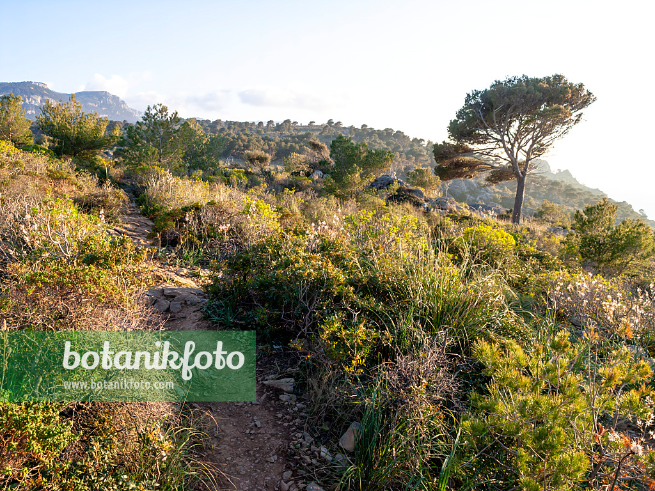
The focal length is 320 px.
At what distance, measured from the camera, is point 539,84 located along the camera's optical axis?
52.1ft

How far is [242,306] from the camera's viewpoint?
3723 mm

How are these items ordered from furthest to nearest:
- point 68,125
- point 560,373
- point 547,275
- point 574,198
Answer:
point 574,198
point 68,125
point 547,275
point 560,373

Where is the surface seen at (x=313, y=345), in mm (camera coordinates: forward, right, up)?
(2934, -125, -911)

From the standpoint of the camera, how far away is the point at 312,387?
9.28 feet

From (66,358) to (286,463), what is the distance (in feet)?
5.16

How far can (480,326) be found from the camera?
3.19 m

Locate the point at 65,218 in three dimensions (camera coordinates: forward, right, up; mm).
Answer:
(3766, -3060, 310)

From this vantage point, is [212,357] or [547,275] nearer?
[212,357]

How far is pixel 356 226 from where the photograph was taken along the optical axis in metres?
5.69

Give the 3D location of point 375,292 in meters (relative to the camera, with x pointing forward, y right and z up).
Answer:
(3.57, 0.53, -0.52)

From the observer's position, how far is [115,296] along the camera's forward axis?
280cm

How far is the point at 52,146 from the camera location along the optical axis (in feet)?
54.3

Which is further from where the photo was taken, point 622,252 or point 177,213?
point 622,252

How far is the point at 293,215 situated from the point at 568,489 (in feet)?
23.9

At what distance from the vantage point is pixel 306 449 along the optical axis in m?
2.39

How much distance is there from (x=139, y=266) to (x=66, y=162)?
31.8 ft

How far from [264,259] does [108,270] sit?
5.09 feet

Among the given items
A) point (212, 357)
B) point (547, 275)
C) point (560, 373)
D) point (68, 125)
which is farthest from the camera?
point (68, 125)

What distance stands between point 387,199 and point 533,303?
35.1ft

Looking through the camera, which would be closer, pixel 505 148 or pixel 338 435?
pixel 338 435

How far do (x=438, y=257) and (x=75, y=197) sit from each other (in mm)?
7394

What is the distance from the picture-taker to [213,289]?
12.4 ft
